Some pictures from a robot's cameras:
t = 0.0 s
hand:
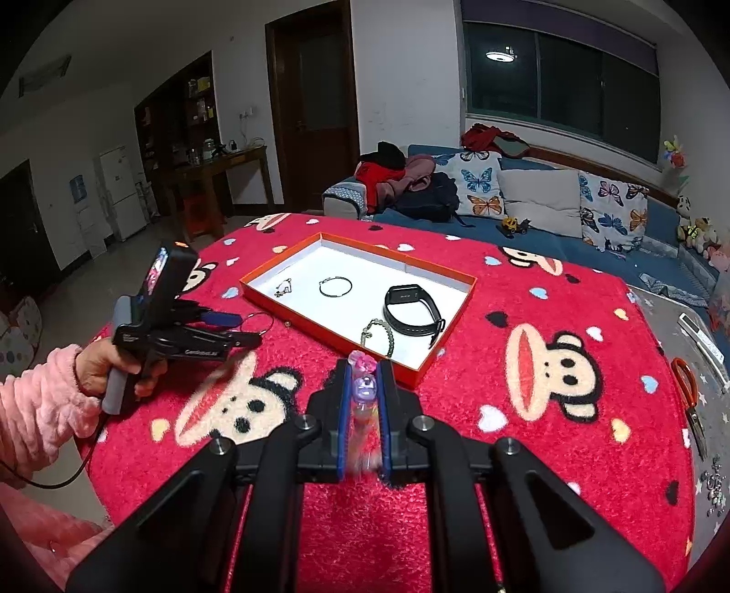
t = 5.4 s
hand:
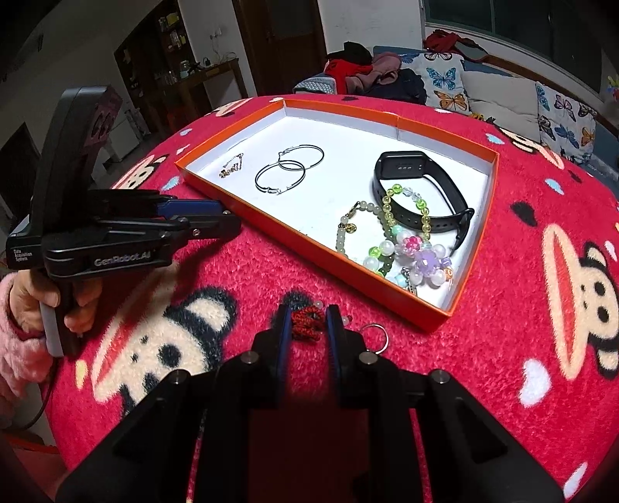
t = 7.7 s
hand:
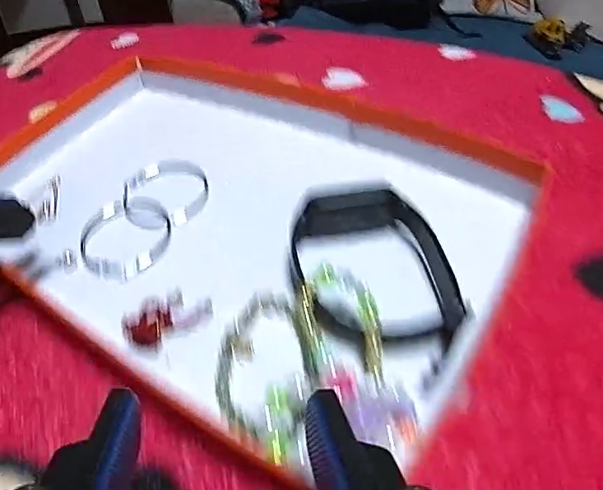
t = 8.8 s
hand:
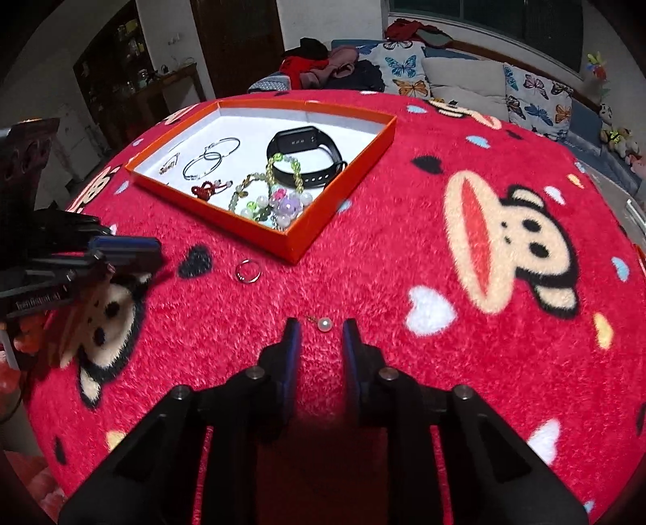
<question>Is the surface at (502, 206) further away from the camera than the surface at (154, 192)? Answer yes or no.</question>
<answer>no</answer>
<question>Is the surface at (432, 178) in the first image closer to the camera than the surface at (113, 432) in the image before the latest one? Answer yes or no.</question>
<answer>no</answer>
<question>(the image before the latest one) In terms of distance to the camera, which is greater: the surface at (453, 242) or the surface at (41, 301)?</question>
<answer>the surface at (453, 242)</answer>
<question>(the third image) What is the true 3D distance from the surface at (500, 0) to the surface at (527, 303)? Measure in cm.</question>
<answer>142.9 cm</answer>
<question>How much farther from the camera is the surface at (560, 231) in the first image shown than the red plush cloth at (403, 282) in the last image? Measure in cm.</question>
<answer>121.0 cm</answer>
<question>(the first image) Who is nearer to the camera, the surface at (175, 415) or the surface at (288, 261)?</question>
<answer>the surface at (175, 415)</answer>
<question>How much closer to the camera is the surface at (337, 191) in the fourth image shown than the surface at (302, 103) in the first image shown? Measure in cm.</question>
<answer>200.3 cm</answer>
